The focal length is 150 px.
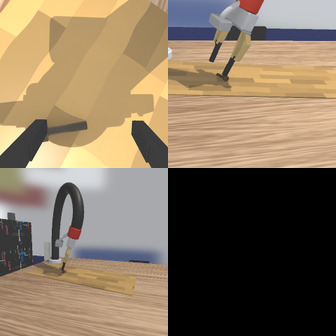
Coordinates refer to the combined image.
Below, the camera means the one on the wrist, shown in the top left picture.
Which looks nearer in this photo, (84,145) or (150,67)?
(84,145)

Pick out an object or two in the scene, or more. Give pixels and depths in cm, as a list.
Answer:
- bolt [65,128]: 12.5 cm

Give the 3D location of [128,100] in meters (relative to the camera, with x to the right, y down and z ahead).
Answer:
(0.045, 0.016, 0.150)

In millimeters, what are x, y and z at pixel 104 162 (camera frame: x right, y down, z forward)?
(19, 72, 138)

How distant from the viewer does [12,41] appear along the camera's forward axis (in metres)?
0.138

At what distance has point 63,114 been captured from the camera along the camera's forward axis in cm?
13.7

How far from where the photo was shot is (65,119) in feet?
0.449

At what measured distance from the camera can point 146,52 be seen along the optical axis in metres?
0.161

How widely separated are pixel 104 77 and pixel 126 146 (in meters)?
0.070

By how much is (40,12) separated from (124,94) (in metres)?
0.114

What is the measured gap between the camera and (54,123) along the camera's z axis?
0.442 ft

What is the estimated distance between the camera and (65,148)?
13.4 centimetres

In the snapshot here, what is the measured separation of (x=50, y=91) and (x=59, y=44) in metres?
0.045

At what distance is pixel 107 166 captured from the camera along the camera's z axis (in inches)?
5.43

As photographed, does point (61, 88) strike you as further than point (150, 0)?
No

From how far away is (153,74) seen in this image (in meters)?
0.159
